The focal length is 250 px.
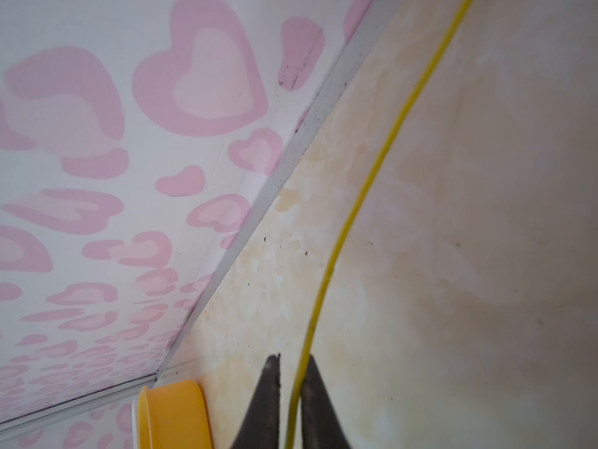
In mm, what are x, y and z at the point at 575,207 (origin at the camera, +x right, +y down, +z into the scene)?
(74, -4, 71)

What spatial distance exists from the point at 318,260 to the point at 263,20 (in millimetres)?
123

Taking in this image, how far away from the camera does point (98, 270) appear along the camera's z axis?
0.24 m

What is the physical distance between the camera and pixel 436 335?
0.10 meters

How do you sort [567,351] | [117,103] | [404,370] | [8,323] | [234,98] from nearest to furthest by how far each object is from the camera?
[567,351] → [404,370] → [117,103] → [234,98] → [8,323]

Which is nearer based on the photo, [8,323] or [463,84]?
[463,84]

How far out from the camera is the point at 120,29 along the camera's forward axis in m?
0.11

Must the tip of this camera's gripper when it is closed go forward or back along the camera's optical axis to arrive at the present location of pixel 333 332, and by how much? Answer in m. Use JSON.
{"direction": "forward", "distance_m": 0.047}

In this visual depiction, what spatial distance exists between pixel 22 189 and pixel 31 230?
4.4 centimetres

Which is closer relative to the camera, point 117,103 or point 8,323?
point 117,103

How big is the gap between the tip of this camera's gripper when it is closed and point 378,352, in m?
0.05

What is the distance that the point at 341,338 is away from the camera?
0.14m

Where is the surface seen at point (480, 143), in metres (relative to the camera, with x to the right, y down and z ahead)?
(0.061, -0.025, 0.087)

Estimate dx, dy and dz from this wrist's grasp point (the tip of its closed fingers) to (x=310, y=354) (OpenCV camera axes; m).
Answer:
(0.012, 0.023, 0.058)

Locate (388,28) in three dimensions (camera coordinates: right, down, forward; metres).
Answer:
(0.039, -0.081, 0.112)

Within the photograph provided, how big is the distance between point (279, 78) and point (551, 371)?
0.17 metres

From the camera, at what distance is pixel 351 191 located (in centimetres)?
13.0

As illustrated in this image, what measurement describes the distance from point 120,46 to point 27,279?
0.23 metres

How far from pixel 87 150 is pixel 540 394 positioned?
22.8cm

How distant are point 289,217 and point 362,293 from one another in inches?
2.78

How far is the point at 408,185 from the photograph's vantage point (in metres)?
0.11

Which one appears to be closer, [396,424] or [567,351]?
[567,351]

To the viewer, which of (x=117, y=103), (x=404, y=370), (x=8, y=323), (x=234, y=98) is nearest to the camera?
(x=404, y=370)

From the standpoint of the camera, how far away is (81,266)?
0.23 m

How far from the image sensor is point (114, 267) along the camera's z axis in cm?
24.9

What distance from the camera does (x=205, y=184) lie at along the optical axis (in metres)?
0.20

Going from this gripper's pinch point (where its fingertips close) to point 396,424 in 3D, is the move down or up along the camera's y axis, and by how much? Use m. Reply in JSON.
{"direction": "down", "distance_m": 0.031}
